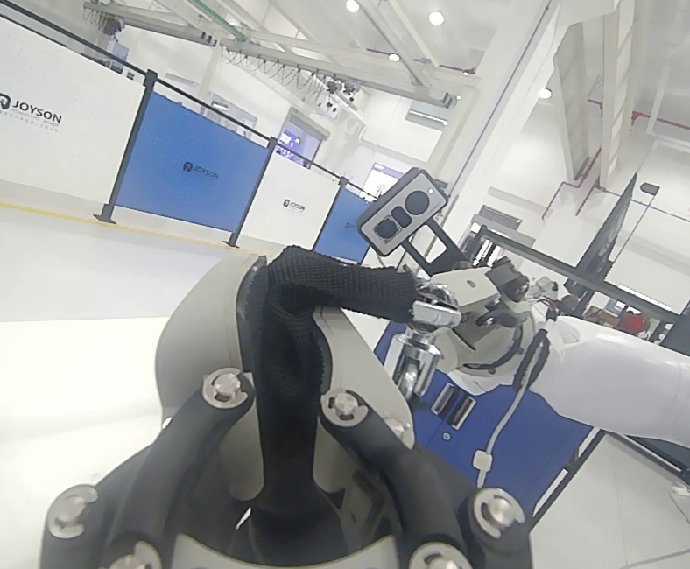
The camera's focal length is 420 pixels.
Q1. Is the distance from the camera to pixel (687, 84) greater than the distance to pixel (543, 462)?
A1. yes

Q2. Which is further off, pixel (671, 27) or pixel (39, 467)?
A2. pixel (671, 27)

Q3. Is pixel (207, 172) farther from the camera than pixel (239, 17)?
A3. no

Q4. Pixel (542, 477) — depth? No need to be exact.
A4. 121 centimetres

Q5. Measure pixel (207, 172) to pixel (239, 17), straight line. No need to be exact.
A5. 495 centimetres

